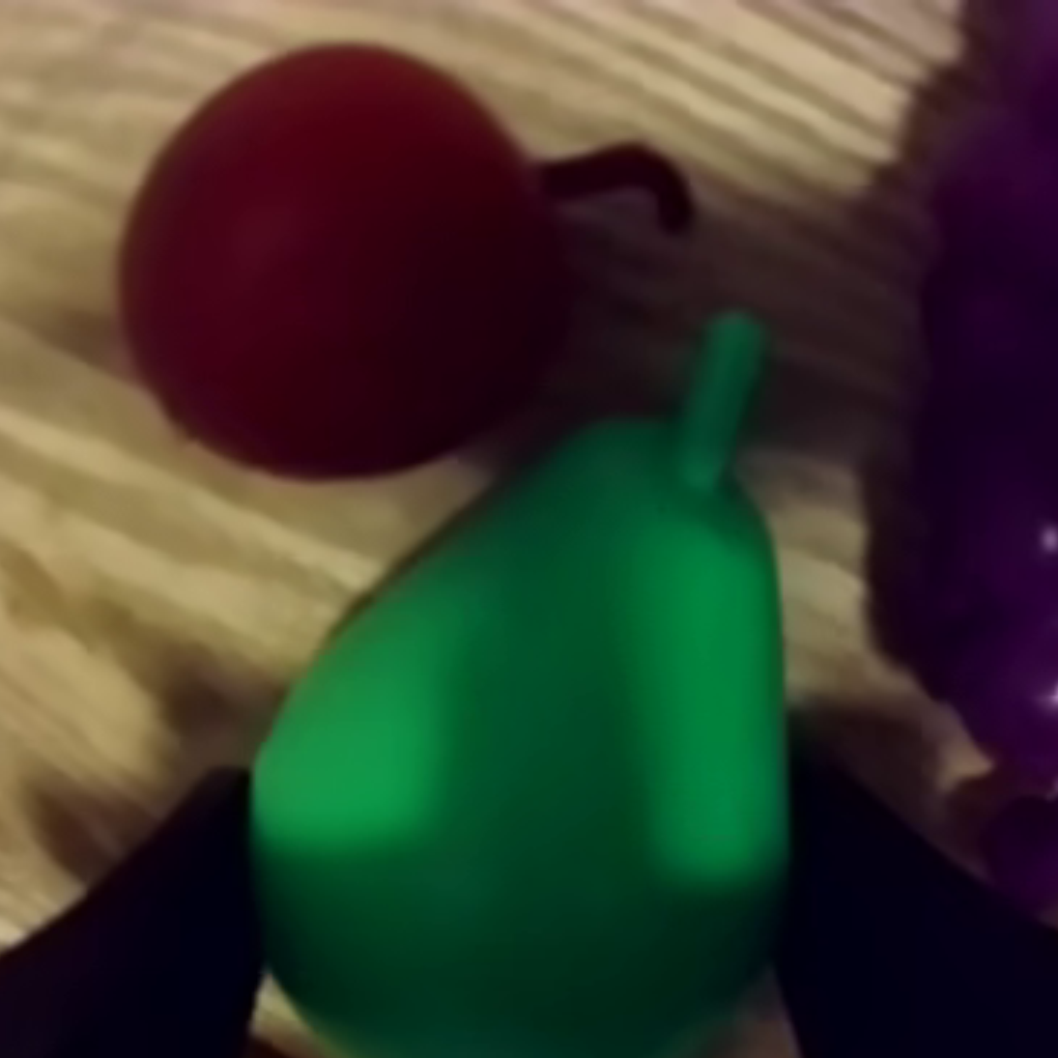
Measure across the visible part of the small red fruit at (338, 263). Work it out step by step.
Physical size ≈ 4.8 cm
Edges: (147, 185), (552, 351)
Size in the image = √((552 − 147)² + (351 − 185)²) = 438 px
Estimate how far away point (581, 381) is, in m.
0.153
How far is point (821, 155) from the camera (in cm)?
13.9
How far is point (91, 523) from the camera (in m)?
0.172
